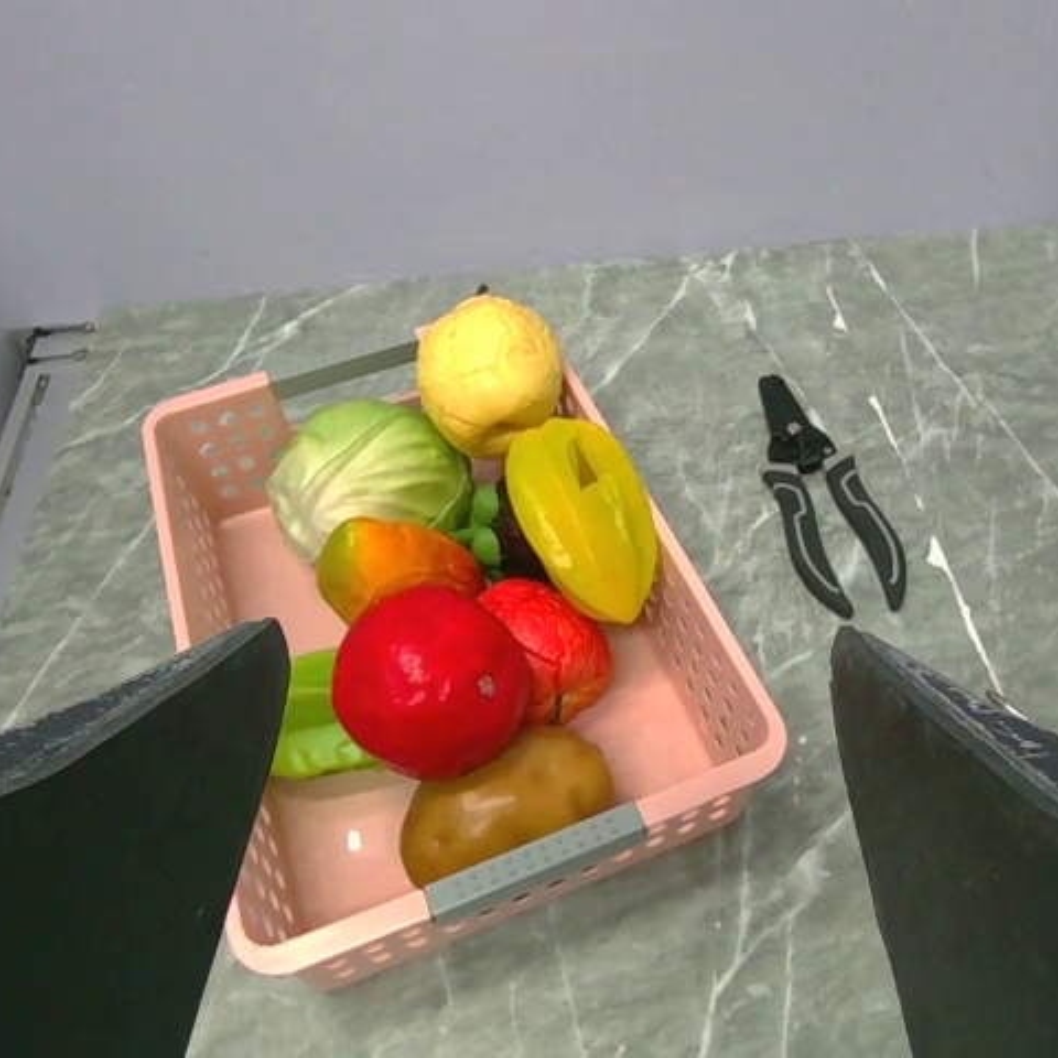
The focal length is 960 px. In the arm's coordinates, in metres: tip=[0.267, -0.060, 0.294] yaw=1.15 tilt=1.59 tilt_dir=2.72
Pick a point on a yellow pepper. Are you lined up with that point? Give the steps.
Yellow pepper: at (574, 483)
Going straight down, the gripper lands at: (587, 1055)
Offset right in the image: about -0.006 m
Offset up in the image: about 0.200 m
Image right, in the arm's axes = (cos(yaw), sin(yaw)) = (cos(1.15), sin(1.15)) = (0.408, 0.913)
Image up, in the arm's axes = (-sin(yaw), cos(yaw)) = (-0.913, 0.408)
Move = offset right * image right + offset up * image up = -0.006 * (0.408, 0.913) + 0.200 * (-0.913, 0.408) = (-0.185, 0.076) m
Goal = tip + move = (0.267, -0.060) + (-0.185, 0.076) = (0.082, 0.016) m
Length of the move = sqrt((-0.185)^2 + 0.076^2) = 0.200 m
Lined up (within 0.02 m)? 0.200 >= 0.02, so no
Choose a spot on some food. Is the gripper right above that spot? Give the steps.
Food: at (541, 787)
Going straight down, the gripper lands at: (587, 1055)
Offset right in the image: about -0.018 m
Offset up in the image: about 0.084 m
Image right, in the arm's axes = (cos(yaw), sin(yaw)) = (cos(1.15), sin(1.15)) = (0.408, 0.913)
Image up, in the arm's axes = (-sin(yaw), cos(yaw)) = (-0.913, 0.408)
Move = offset right * image right + offset up * image up = -0.018 * (0.408, 0.913) + 0.084 * (-0.913, 0.408) = (-0.084, 0.018) m
Goal = tip + move = (0.267, -0.060) + (-0.084, 0.018) = (0.183, -0.042) m
Length of the move = sqrt((-0.084)^2 + 0.018^2) = 0.086 m
Lined up (within 0.02 m)? 0.086 >= 0.02, so no
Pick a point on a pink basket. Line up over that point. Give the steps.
Pink basket: at (327, 898)
Going straight down, the gripper lands at: (587, 1055)
Offset right in the image: about -0.111 m
Offset up in the image: about 0.059 m
Image right, in the arm's axes = (cos(yaw), sin(yaw)) = (cos(1.15), sin(1.15)) = (0.408, 0.913)
Image up, in the arm's axes = (-sin(yaw), cos(yaw)) = (-0.913, 0.408)
Move = offset right * image right + offset up * image up = -0.111 * (0.408, 0.913) + 0.059 * (-0.913, 0.408) = (-0.099, -0.077) m
Goal = tip + move = (0.267, -0.060) + (-0.099, -0.077) = (0.168, -0.137) m
Length of the move = sqrt((-0.099)^2 + (-0.077)^2) = 0.125 m
Lined up already (within 0.02 m)? 0.125 >= 0.02, so no
